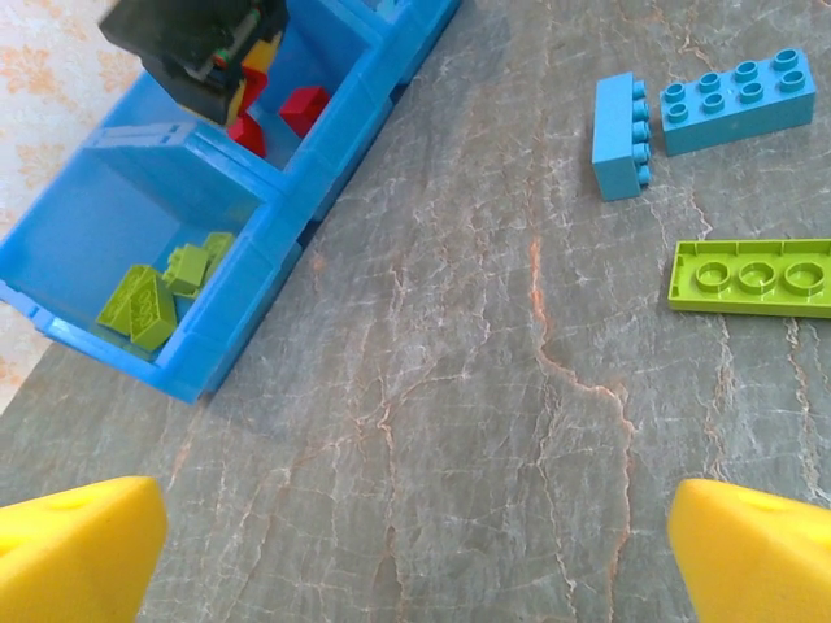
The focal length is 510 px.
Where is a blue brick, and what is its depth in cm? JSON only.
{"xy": [766, 96], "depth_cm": 24.3}
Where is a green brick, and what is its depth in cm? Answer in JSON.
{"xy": [113, 317], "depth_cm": 44.2}
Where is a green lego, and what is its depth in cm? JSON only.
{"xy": [760, 278], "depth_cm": 21.6}
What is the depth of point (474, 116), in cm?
37.9
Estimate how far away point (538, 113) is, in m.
0.346
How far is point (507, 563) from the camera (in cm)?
21.5
